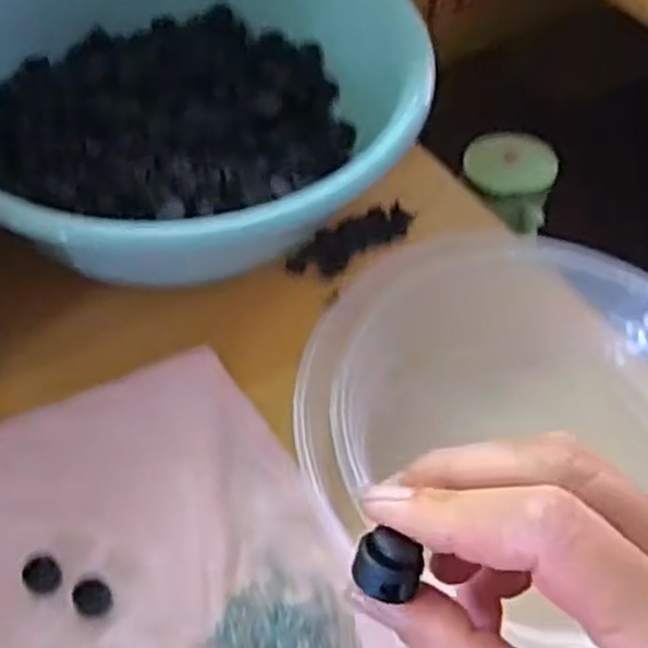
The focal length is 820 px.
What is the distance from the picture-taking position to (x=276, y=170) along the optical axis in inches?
17.67

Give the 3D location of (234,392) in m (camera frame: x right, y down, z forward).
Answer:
(-0.048, 0.035, 0.429)

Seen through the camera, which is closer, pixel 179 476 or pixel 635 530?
pixel 635 530

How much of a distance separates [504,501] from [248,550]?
212mm

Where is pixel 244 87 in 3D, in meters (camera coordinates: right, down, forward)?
(-0.053, -0.156, 0.533)

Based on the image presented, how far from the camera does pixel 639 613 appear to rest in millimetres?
197

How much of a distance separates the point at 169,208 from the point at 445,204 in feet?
0.687

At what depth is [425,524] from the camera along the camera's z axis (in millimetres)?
214

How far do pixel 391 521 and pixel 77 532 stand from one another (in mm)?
219

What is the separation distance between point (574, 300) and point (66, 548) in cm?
29.2

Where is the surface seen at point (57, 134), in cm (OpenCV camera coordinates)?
(-16.4, -11.7, 48.3)

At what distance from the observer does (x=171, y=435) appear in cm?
40.8

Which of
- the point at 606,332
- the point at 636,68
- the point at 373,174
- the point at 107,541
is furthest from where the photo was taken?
the point at 636,68

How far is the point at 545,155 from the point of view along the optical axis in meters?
0.758

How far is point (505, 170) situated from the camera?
77.1cm

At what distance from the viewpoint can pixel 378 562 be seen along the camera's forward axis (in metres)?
0.218

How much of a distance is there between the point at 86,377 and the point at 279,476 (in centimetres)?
12.8

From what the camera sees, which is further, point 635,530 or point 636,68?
point 636,68

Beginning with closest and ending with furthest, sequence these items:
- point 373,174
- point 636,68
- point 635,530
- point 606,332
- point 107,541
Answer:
point 635,530 < point 107,541 < point 373,174 < point 606,332 < point 636,68

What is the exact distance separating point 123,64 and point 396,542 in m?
0.422

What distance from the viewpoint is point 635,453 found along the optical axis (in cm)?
44.9

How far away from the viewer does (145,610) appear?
1.210 feet

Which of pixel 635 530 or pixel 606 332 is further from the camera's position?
pixel 606 332
